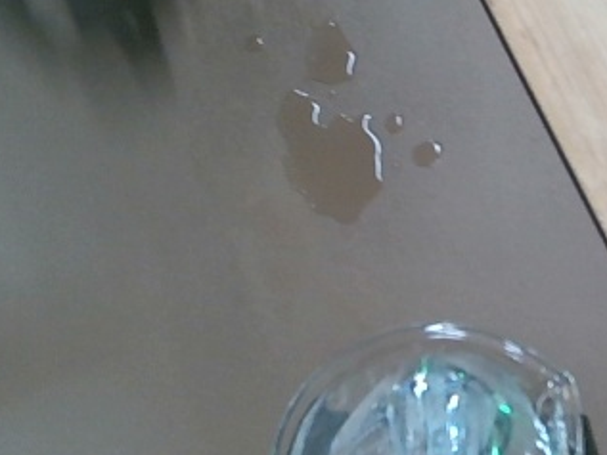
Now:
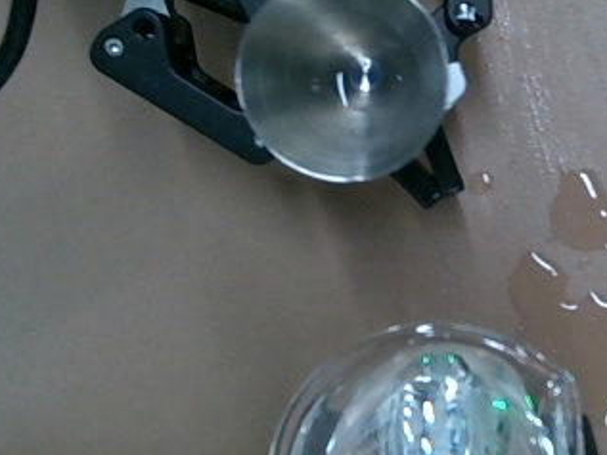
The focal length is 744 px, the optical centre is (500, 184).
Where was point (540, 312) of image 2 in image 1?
[304, 138]
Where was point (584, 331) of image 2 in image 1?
[338, 148]
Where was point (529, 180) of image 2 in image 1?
[288, 35]
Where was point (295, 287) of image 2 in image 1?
[118, 139]
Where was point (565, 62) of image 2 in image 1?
out of view
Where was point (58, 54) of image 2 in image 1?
out of view
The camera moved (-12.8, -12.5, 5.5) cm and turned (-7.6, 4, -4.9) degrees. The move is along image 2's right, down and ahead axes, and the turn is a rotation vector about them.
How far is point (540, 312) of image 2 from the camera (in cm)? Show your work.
Same point in image 1: (304, 138)
Lens distortion: small
Corrected for the turn = (304, 138) rotated by (7.6, -4, 4.9) degrees = (252, 16)
Shift in y = 16 - 312 = -296 px
Pixels from centre = 16 - 184 = -168 px
Depth = (focal length * move down - pixels from centre * move ahead) / shift = (744 * (-12.5) - (-168) * 5.5) / (-296) = (-9300 - (-924)) / (-296) = -8376 / (-296) = 28.3 cm
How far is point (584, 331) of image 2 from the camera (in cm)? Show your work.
Same point in image 1: (338, 148)
Lens distortion: small
Corrected for the turn = (338, 148) rotated by (7.6, -4, 4.9) degrees = (288, 30)
Shift in y = 30 - 331 = -301 px
Pixels from centre = 30 - 184 = -154 px
Depth = (focal length * move down - pixels from centre * move ahead) / shift = (744 * (-12.5) - (-154) * 5.5) / (-301) = (-9300 - (-847)) / (-301) = -8453 / (-301) = 28.1 cm
